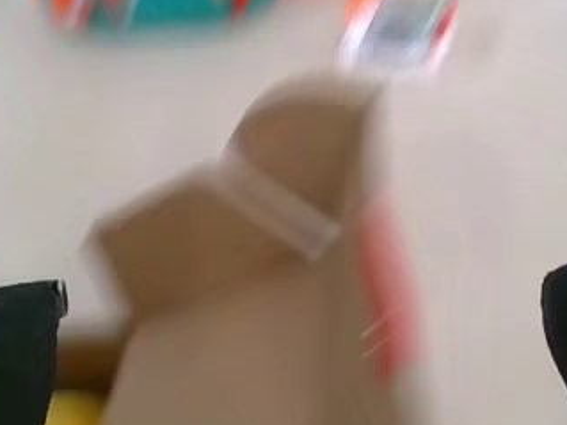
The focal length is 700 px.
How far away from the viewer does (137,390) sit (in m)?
0.248

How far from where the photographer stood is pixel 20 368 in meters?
0.085

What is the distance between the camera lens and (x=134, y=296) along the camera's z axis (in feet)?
0.886

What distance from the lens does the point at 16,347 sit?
0.275 ft

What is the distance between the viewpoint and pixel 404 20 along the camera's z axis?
0.517 m

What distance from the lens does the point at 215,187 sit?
0.248m

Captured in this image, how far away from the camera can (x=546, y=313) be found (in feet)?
0.337
